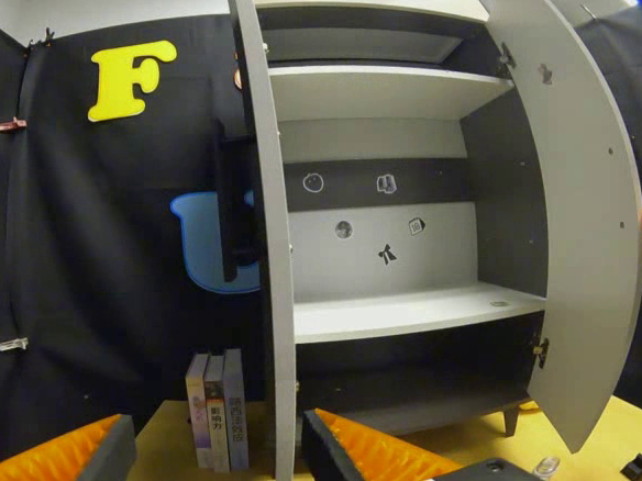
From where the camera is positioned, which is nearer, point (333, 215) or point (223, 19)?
point (333, 215)

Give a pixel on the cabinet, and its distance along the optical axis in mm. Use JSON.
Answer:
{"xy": [390, 182], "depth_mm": 791}

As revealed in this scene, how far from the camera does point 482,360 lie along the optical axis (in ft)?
2.465

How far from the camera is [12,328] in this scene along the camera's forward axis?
2.125 ft

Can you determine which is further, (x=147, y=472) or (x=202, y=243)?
(x=202, y=243)

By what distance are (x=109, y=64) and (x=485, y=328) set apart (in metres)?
1.321

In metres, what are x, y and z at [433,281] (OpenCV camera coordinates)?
(0.276, 0.106, 0.815)

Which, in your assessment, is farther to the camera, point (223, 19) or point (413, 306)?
point (223, 19)

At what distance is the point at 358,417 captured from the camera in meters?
0.571

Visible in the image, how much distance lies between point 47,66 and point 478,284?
1.431 metres

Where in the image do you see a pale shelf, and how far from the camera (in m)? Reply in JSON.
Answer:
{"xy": [412, 309], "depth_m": 0.631}

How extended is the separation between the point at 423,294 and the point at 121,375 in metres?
0.826

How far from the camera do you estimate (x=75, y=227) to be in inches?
29.96

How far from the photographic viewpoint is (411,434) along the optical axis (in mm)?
626

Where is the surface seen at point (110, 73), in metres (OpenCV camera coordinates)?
(-0.584, -0.596, 0.808)

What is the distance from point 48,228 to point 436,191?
102.1 cm

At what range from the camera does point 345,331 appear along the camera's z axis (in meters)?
0.514

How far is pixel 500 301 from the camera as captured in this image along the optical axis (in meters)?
0.607

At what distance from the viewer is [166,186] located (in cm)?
86.1
